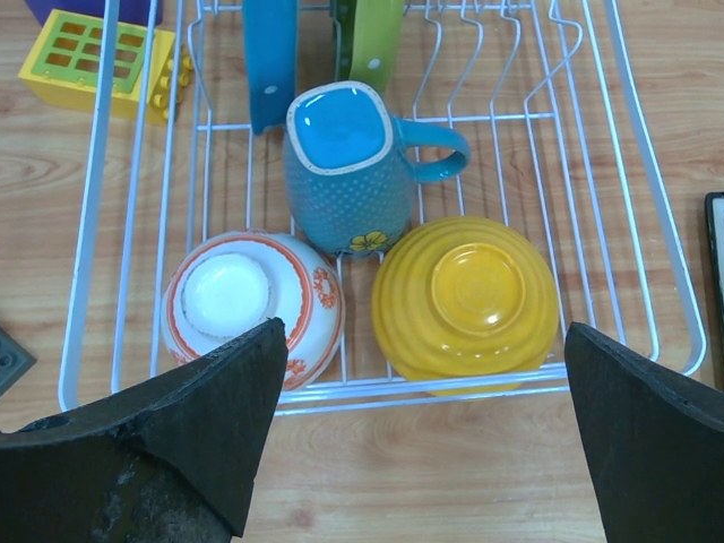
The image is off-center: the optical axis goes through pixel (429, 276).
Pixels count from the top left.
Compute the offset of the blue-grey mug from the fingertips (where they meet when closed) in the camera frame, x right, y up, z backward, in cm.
(-3.7, 6.6, -9.1)
